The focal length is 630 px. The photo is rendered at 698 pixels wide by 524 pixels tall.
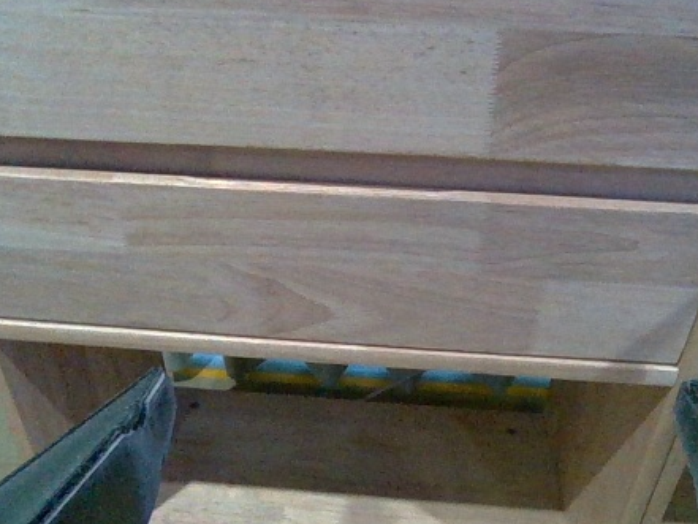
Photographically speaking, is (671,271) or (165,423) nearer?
(165,423)

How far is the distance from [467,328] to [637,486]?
0.765 ft

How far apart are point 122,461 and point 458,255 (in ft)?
1.215

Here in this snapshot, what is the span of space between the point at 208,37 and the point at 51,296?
0.255 metres

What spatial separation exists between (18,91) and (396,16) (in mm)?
248

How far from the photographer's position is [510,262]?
43.6 centimetres

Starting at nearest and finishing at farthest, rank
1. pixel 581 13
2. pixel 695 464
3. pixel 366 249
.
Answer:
pixel 695 464
pixel 581 13
pixel 366 249

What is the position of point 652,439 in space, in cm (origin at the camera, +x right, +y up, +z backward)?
(25.3, -14.7, -51.5)

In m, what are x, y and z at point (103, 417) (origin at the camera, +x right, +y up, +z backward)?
(-0.033, -0.021, -0.087)

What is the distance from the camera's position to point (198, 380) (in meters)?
0.976

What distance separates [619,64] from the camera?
357 mm

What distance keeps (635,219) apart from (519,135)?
9.9 centimetres

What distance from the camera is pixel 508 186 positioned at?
0.416m

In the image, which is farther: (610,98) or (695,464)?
(610,98)

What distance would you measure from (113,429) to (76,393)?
0.652m

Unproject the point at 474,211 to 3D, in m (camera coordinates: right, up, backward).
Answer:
(0.083, 0.034, -0.417)

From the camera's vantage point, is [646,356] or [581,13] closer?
[581,13]

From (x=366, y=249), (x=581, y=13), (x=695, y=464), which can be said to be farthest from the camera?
(x=366, y=249)

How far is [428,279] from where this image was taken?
0.451m

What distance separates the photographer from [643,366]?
0.474 meters

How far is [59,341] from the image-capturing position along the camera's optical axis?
20.71 inches

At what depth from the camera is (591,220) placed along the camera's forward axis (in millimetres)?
412

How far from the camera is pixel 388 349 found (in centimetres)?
48.9
